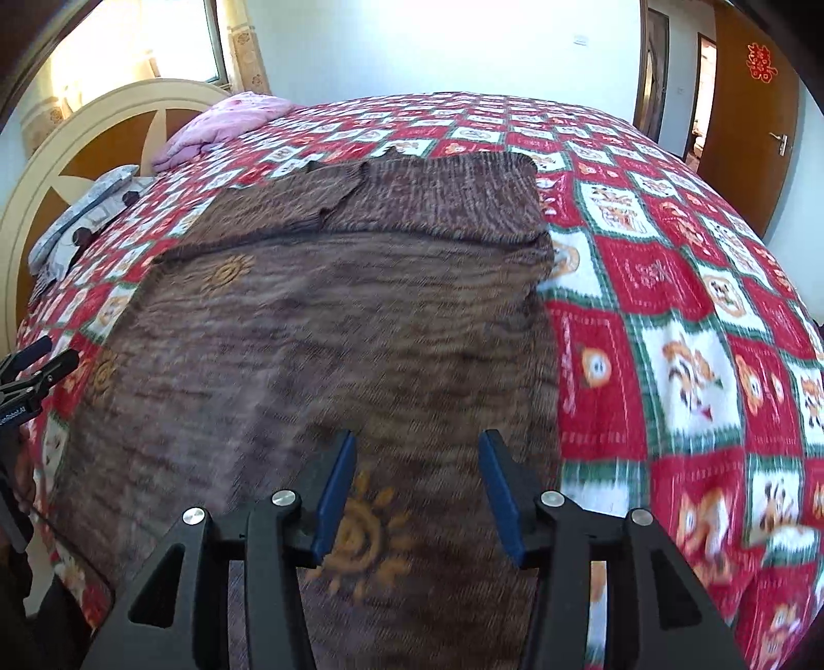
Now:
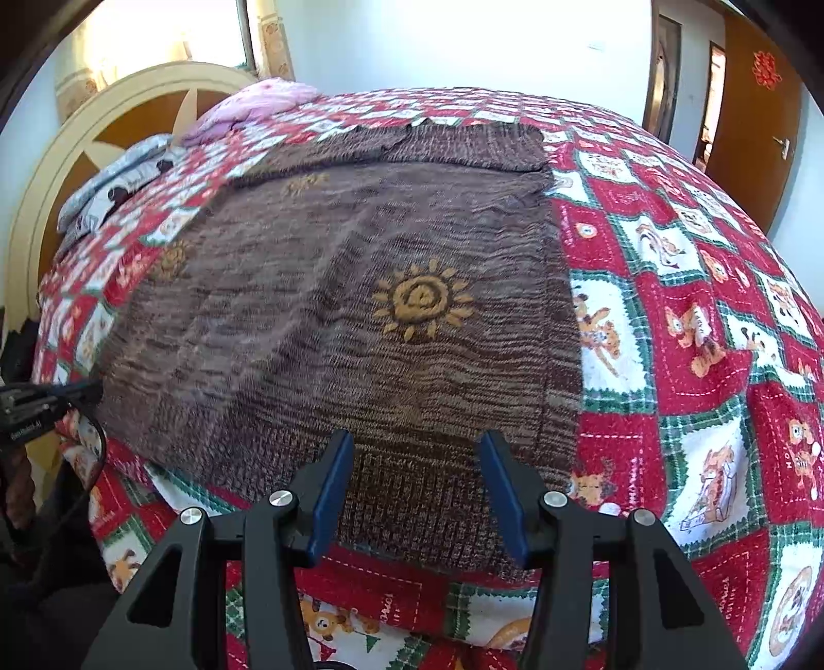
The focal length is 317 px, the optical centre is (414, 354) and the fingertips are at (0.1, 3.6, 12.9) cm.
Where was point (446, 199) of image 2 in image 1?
[393, 324]
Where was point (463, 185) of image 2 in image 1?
[421, 285]
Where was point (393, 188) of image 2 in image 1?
[325, 296]
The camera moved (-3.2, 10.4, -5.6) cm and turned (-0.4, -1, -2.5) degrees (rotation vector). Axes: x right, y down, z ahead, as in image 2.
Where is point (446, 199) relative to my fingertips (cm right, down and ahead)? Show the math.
Same point in image 1: (393, 324)
Lens distortion: too large to triangulate
Depth by eye ~ 22.6 cm
Right of the camera ~ 2.5 cm
Down from the camera ~ -12.1 cm
From the fingertips = (right, down, depth) - fingertips = (2.5, -12.1, 22.6) - (0.1, 3.6, 12.9) = (2.4, -15.7, 9.7) cm
If I closed now, would that point be between the fingertips? no
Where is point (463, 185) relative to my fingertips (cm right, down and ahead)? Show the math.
Same point in image 1: (421, 285)
Lens distortion: too large to triangulate
Depth by eye ~ 24.2 cm
Right of the camera ~ 4.1 cm
Down from the camera ~ -14.6 cm
From the fingertips = (right, down, depth) - fingertips = (4.1, -14.6, 24.2) - (0.1, 3.6, 12.9) = (4.0, -18.2, 11.3) cm
If I closed now, would that point be between the fingertips? no
